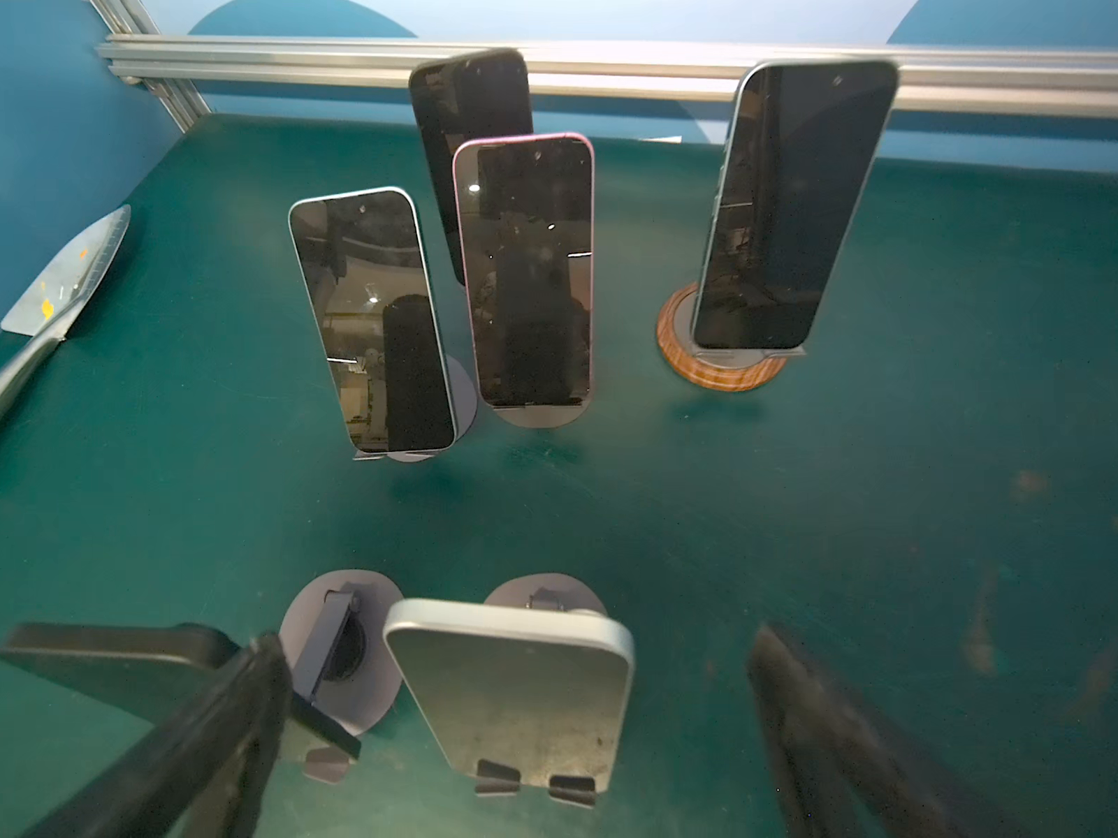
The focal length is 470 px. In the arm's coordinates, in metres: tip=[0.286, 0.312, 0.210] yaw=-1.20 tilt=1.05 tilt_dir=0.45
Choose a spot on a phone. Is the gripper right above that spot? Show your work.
Phone: at (810, 112)
Where the gripper would land: (528, 675)
Error right in the picture ≈ 0.144 m
Error up in the picture ≈ 0.216 m
Picture right, in the arm's axes = (cos(yaw), sin(yaw)) = (cos(-1.20), sin(-1.20)) = (0.362, -0.932)
Picture up, in the arm's axes = (-sin(yaw), cos(yaw)) = (0.932, 0.362)
Move = error right * picture right + error up * picture up = 0.144 * (0.362, -0.932) + 0.216 * (0.932, 0.362) = (0.253, -0.056) m
New position = tip + move = (0.286, 0.312) + (0.253, -0.056) = (0.539, 0.256) m
Distance to move = sqrt(0.253^2 + (-0.056)^2) = 0.259 m
Lined up (within 0.02 m)? 0.259 >= 0.02, so no
